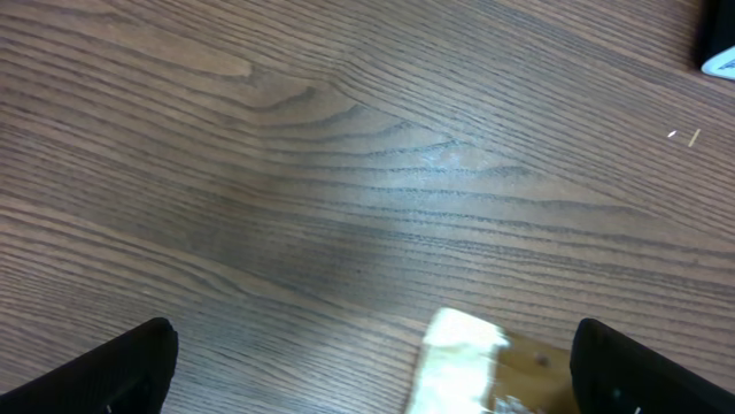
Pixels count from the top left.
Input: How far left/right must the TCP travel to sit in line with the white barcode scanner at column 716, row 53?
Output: right: 21.7 cm
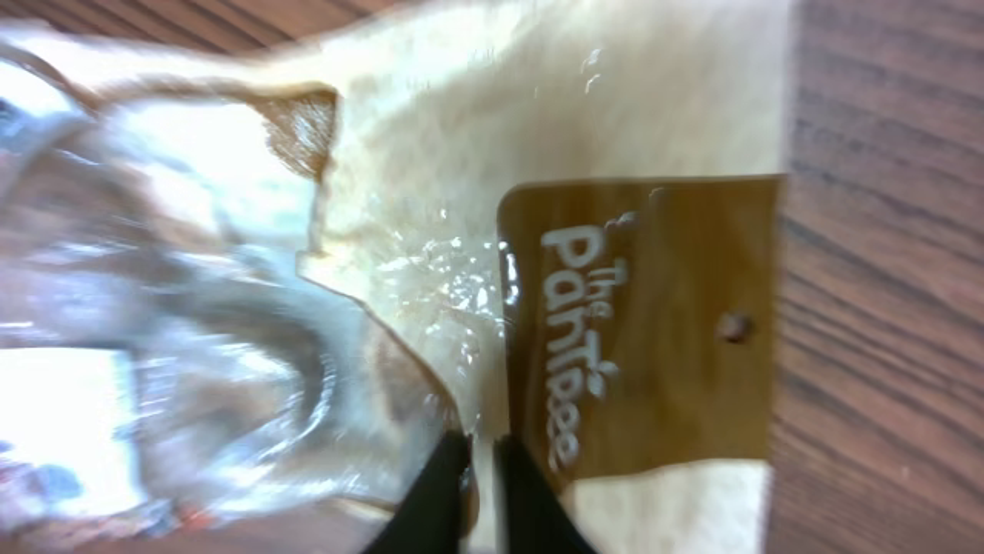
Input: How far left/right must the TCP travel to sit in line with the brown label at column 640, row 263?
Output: right: 3.7 cm
